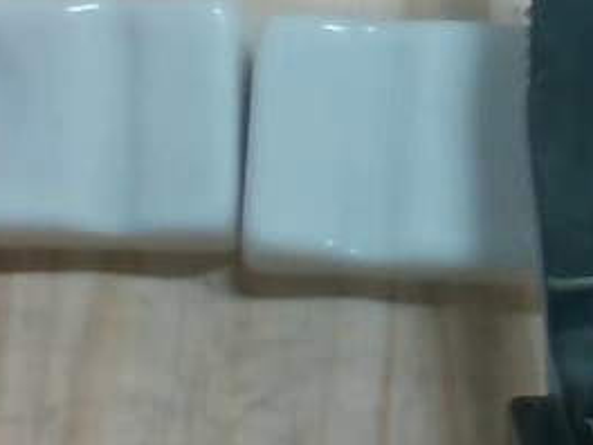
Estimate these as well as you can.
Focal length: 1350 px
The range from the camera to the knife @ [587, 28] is seven inches.
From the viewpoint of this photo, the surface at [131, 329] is ten inches away.
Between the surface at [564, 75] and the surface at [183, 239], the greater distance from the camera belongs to the surface at [183, 239].
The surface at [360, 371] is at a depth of ten inches.
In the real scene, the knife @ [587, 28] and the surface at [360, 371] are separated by four inches, point to point.
